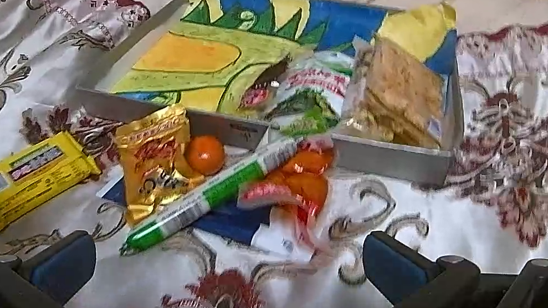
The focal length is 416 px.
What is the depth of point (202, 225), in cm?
28.0
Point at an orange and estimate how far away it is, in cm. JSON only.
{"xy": [204, 153], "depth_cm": 33.0}
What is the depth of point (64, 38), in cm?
43.7
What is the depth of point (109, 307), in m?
0.221
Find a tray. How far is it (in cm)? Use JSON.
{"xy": [391, 155], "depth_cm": 29.1}
